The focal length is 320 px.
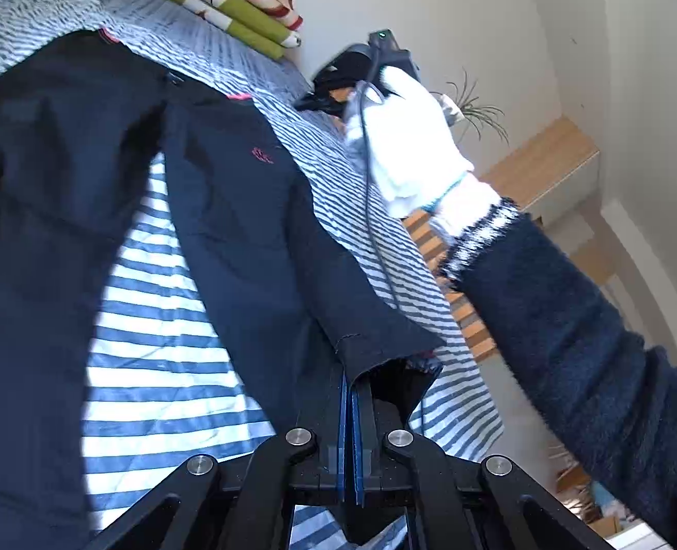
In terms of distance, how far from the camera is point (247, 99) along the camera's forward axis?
569 mm

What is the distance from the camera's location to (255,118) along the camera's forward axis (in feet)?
1.782

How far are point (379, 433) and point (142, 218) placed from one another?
0.902 feet

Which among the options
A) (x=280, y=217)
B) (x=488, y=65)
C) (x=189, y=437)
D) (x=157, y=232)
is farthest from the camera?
(x=488, y=65)

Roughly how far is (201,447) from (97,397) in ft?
0.264

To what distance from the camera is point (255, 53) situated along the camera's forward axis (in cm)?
100.0

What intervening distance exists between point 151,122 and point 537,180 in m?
3.392

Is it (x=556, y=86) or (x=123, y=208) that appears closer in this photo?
(x=123, y=208)

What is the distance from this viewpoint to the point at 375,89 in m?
0.252

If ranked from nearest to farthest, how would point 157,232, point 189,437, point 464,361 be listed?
point 189,437, point 157,232, point 464,361

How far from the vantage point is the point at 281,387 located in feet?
0.847

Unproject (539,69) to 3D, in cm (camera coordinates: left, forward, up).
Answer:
(-172.1, 190.8, 181.2)

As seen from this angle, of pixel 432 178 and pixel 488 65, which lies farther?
pixel 488 65

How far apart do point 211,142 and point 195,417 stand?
344mm

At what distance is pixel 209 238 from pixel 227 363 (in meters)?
0.126

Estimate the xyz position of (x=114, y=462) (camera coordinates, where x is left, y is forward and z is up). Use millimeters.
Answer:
(136, 130, -111)

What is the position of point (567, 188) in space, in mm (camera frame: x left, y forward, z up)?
(-2512, 2737, 983)

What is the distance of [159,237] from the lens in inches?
10.23

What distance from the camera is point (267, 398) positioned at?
24.5 cm

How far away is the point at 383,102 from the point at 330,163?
22.15 inches

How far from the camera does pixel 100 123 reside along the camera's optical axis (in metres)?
0.223

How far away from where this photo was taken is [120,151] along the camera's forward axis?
231 millimetres

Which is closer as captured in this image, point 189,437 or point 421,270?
point 189,437
